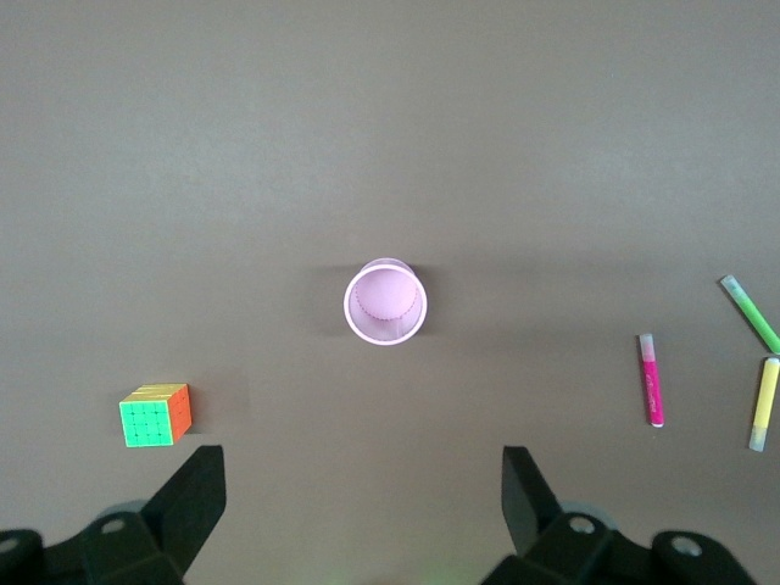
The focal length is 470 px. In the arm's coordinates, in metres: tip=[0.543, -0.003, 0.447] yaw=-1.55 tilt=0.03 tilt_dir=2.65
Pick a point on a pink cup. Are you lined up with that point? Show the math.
Pink cup: pixel (385, 301)
Where the gripper would land: (390, 308)
Gap right in the image ≈ -0.006 m
Gap up in the image ≈ 0.008 m
Image right, in the arm's axes = (cos(yaw), sin(yaw)) = (cos(-1.55), sin(-1.55)) = (0.021, -1.000)
Image up, in the arm's axes = (-sin(yaw), cos(yaw)) = (1.000, 0.021)
Move = gap right * image right + gap up * image up = -0.006 * (0.021, -1.000) + 0.008 * (1.000, 0.021) = (0.008, 0.006) m
New position = tip + move = (0.543, -0.003) + (0.008, 0.006) = (0.551, 0.003) m
Length of the move = sqrt(0.008^2 + 0.006^2) = 0.010 m
Lined up (within 0.02 m)? 0.010 < 0.02, so yes
